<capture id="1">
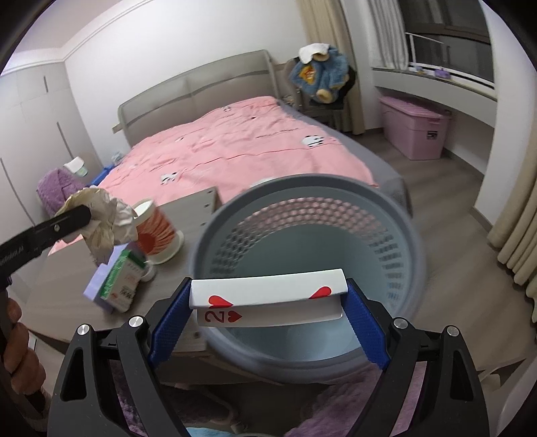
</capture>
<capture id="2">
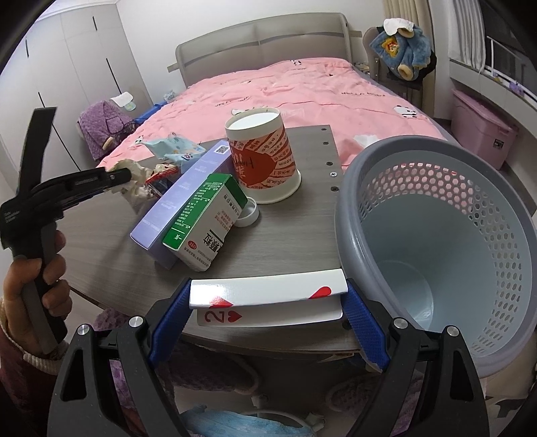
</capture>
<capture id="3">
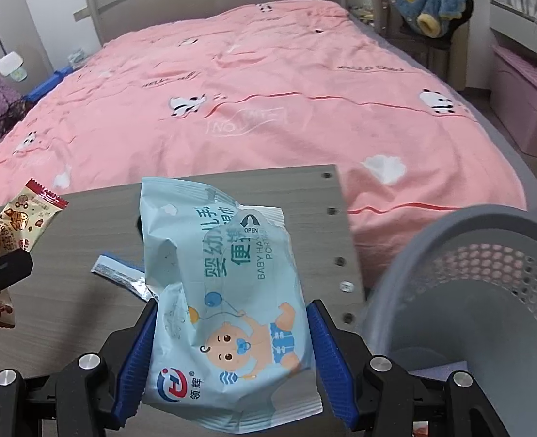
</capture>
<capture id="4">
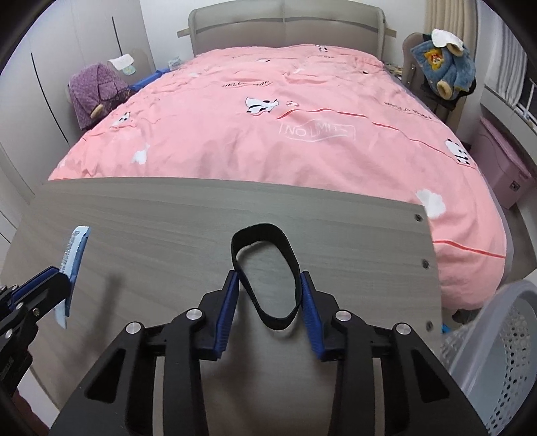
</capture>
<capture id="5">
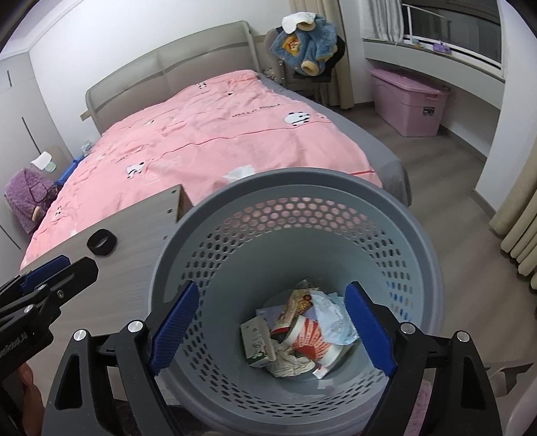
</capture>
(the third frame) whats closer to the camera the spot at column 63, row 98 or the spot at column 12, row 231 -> The spot at column 12, row 231
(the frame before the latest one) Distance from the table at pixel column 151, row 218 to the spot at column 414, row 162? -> 0.409 meters
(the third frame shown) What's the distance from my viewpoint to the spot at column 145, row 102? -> 0.634 meters
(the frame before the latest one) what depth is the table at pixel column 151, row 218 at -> 0.174 meters
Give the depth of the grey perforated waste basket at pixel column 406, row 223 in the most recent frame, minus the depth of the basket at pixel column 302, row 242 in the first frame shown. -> -0.197 meters
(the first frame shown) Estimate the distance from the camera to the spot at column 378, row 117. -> 1.800 meters
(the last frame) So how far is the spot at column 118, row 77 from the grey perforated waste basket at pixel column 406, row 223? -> 2.565 meters
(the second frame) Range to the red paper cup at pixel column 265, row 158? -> 0.175 meters
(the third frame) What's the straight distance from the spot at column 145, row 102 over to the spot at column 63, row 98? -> 0.618 meters
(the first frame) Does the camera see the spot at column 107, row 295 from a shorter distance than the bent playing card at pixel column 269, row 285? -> No
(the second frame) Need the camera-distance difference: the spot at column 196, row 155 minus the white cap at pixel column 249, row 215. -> 0.043 meters
